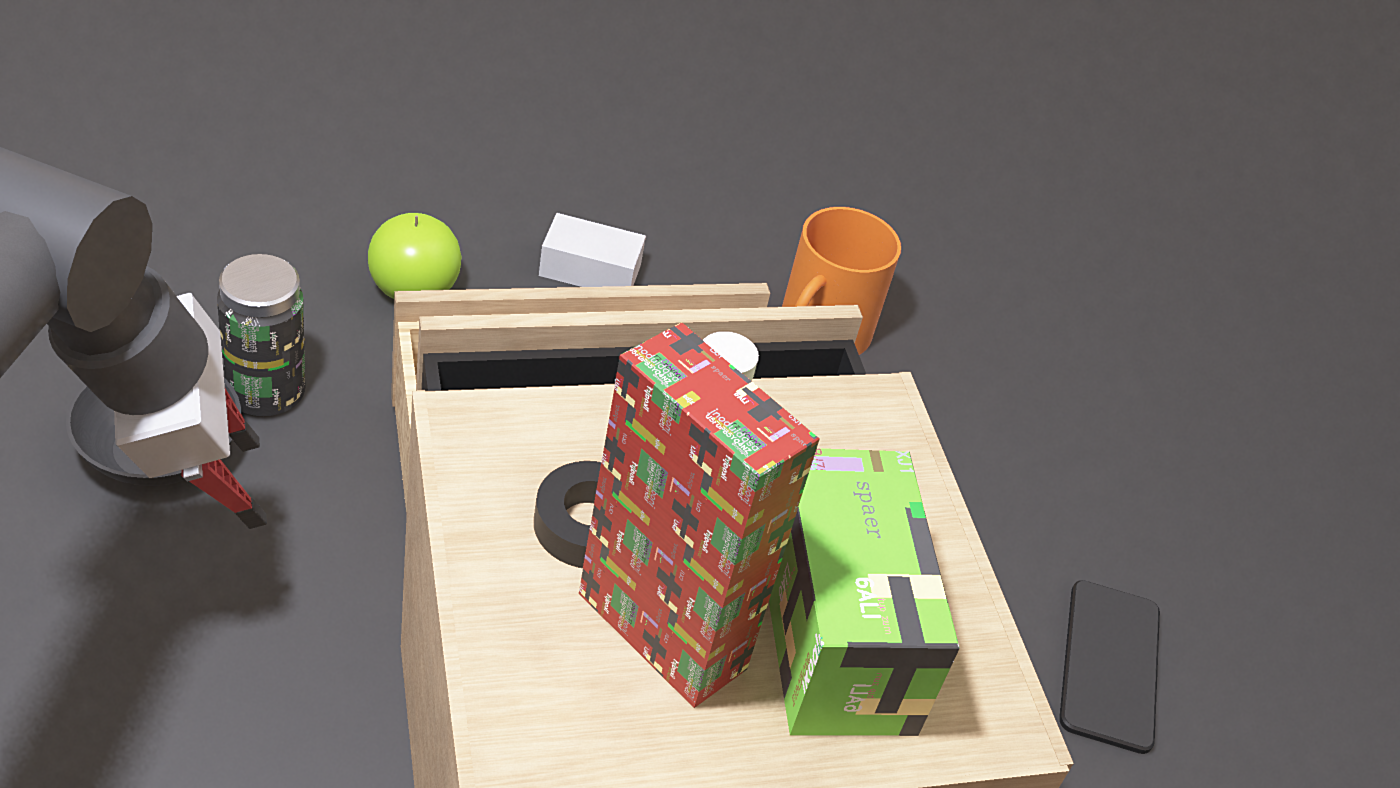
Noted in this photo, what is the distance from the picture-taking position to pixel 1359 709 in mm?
1205

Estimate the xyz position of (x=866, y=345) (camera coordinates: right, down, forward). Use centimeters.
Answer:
(14.7, -4.3, 139.5)

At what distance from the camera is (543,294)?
1.20 meters

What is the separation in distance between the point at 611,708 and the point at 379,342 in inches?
23.49

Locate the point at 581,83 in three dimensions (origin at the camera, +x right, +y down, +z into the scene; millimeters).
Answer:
(-122, -319, 1618)

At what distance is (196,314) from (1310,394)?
100.7cm

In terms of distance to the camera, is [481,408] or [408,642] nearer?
[481,408]

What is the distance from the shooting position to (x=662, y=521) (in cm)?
74.9

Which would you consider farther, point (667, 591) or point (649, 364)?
point (667, 591)

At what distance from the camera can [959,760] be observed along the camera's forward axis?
0.81 m

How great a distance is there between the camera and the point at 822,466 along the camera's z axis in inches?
32.57

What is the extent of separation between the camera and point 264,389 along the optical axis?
1206 mm

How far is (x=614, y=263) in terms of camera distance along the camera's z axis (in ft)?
4.51

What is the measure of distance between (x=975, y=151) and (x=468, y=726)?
41.16 inches

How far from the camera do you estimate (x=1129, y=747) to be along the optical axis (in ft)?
3.74

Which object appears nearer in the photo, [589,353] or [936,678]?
[936,678]

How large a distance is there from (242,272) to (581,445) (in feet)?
1.27
